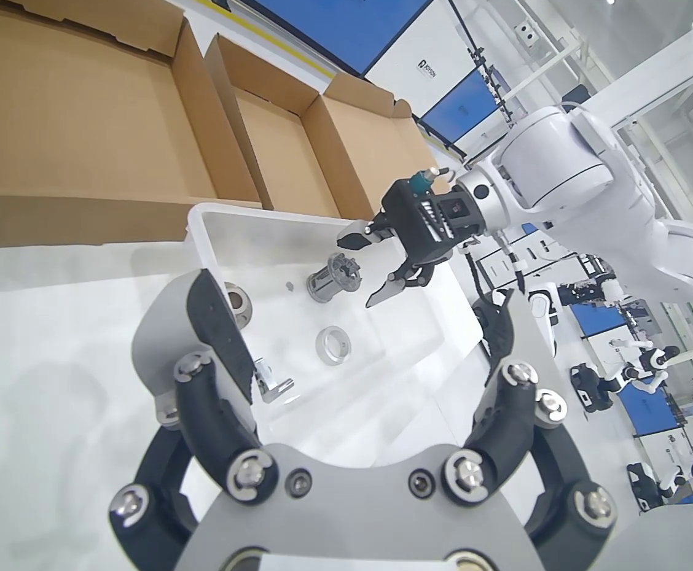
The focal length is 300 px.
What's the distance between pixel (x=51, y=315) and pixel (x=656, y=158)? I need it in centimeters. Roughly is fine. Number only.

499

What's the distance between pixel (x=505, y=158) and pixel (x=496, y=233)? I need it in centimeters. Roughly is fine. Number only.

8

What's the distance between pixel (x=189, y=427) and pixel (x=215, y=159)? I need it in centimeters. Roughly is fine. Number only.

37

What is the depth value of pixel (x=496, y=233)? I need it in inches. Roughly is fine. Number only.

13

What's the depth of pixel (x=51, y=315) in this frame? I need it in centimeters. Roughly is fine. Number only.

22

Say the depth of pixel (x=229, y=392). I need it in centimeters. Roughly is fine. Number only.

9

